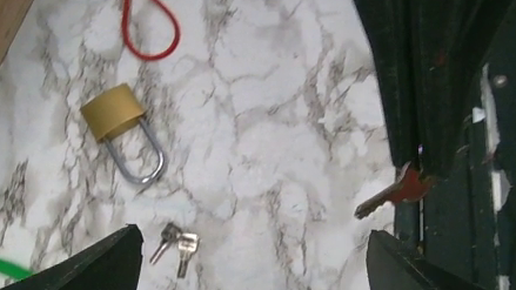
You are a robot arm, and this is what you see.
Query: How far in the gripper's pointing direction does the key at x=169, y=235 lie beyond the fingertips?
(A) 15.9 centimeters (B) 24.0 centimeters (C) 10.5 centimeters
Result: (A)
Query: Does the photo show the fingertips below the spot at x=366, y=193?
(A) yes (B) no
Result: (A)
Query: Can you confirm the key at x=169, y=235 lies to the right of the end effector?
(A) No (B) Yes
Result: (A)
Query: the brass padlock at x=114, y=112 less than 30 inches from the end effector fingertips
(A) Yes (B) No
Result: (A)
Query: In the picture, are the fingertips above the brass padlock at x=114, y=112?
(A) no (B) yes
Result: (A)
